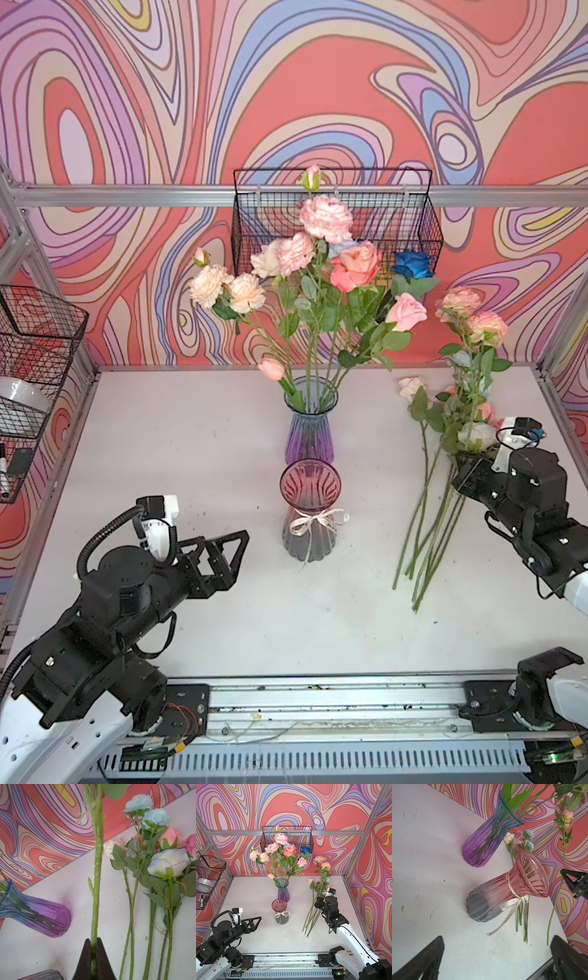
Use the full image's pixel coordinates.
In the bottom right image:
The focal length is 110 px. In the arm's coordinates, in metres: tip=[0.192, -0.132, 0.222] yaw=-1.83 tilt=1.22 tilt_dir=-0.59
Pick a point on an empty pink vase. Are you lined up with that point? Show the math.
Empty pink vase: at (507, 889)
Where the gripper would land if lowered straight down: (427, 957)
Offset right in the picture ≈ 0.076 m
Offset up in the picture ≈ 0.104 m
Picture right, in the arm's axes = (cos(yaw), sin(yaw)) = (cos(-1.83), sin(-1.83)) = (-0.256, -0.967)
Picture up, in the arm's axes = (-sin(yaw), cos(yaw)) = (0.967, -0.256)
Move = offset right × picture right + offset up × picture up = 0.076 × (-0.256, -0.967) + 0.104 × (0.967, -0.256) = (0.081, -0.100) m
New position = tip + move = (0.192, -0.132) + (0.081, -0.100) = (0.273, -0.232) m
Length of the move = √(0.081² + (-0.100)²) = 0.129 m
Lined up (within 0.02 m)? 0.129 ≥ 0.02, so no
